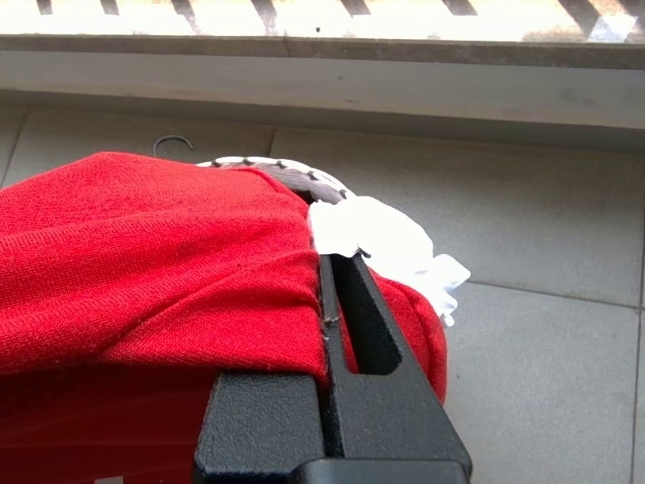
From where the picture was taken, the basket at x=292, y=173 is about 0.559 meters away.
The vector from the basket at x=292, y=173 to the spot at x=250, y=134 has a length of 0.455 meters.
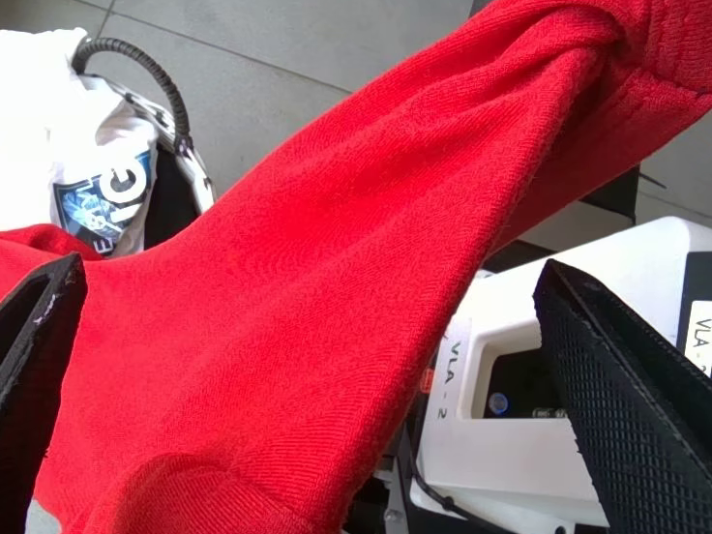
From where the picture was taken, the white printed garment at x=22, y=138 is about 0.587 meters away.
The vector from the spot at x=465, y=468 to the spot at x=663, y=195 has a length of 0.997 meters.
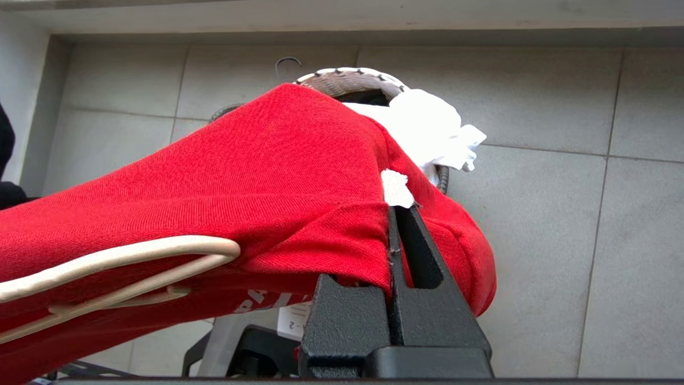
From where the picture was taken, the spot at x=626, y=161 is about 0.736 meters away.
The vector from the spot at x=133, y=349 to the spot at x=289, y=41 has a length of 1.128 meters.
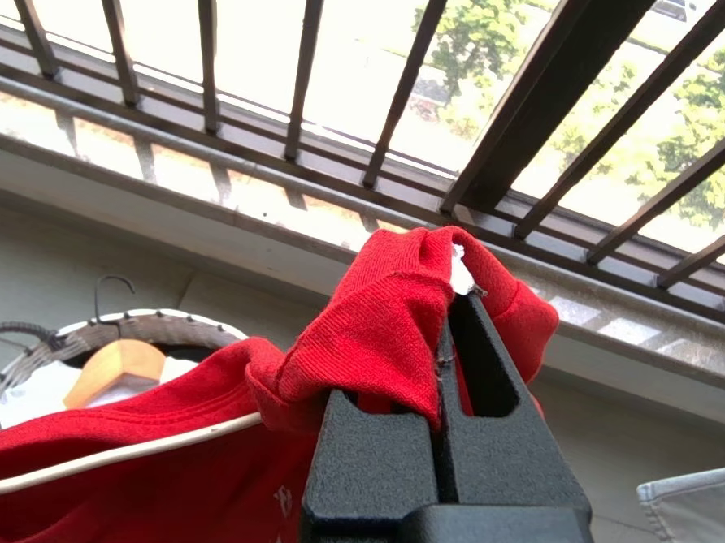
From where the picture was taken, the spot at x=406, y=196 is about 0.855 meters away.
The vector from the spot at x=366, y=127 to the spot at x=406, y=196 has a length of 0.130 meters.
